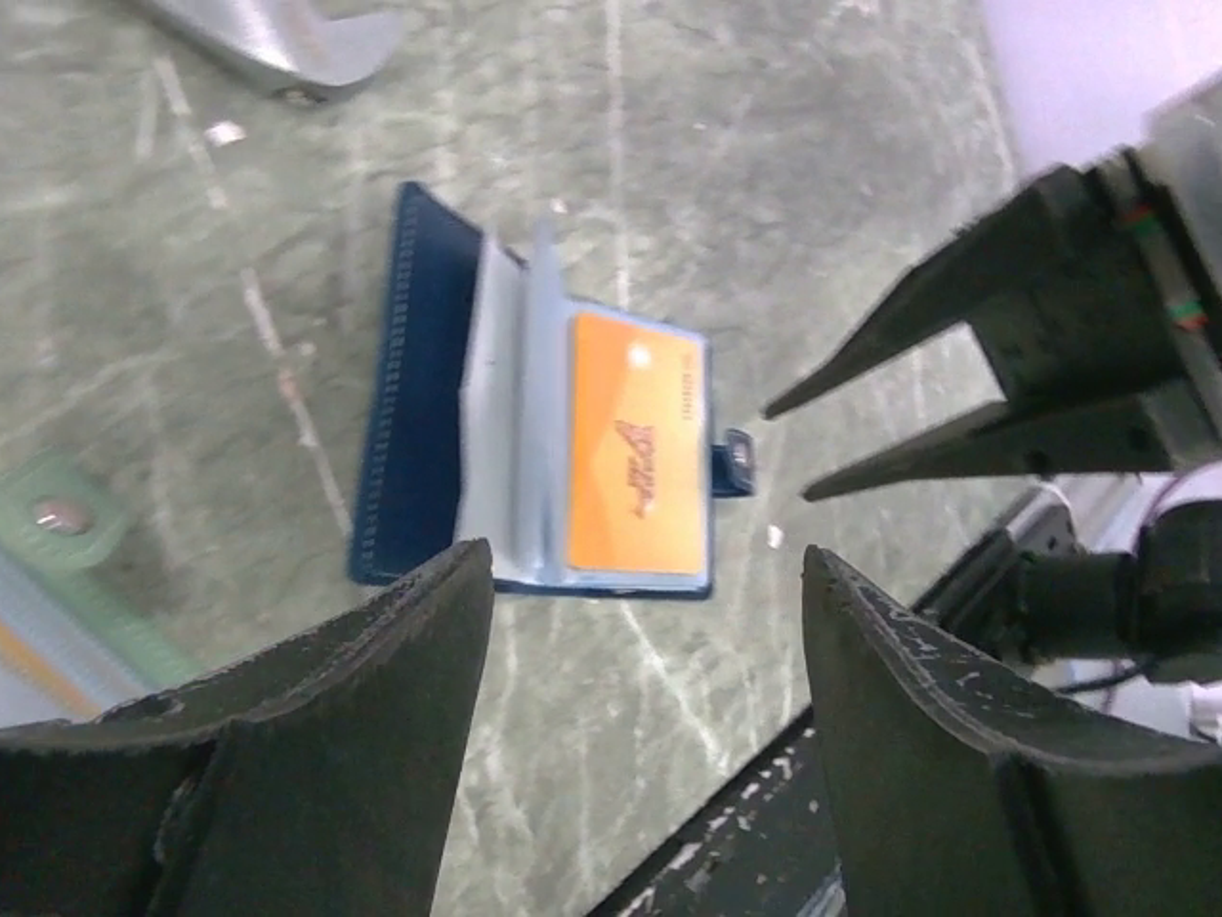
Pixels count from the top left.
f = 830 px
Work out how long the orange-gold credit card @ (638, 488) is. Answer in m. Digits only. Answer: 0.086
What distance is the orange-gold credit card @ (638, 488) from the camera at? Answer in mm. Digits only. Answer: 281
